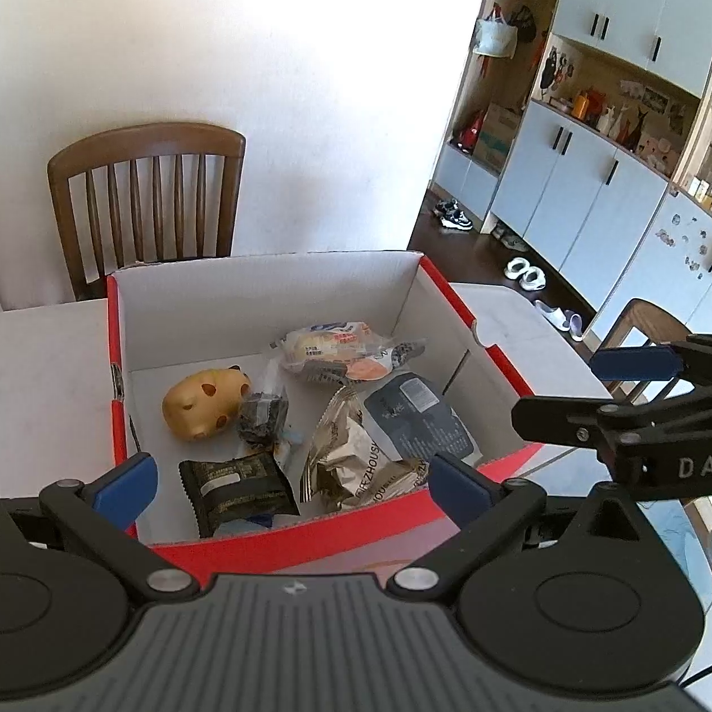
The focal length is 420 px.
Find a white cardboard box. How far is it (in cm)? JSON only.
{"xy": [180, 319], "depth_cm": 33.9}
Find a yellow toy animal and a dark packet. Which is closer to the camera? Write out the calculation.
Yellow toy animal: pixel (205, 401), depth ≈ 29.9 cm
Dark packet: pixel (246, 487), depth ≈ 25.5 cm
Compare the depths: 25.5 < 29.9
Closer to the camera: dark packet
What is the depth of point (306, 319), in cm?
38.9
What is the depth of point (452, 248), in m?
2.29
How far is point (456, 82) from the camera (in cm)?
93.8
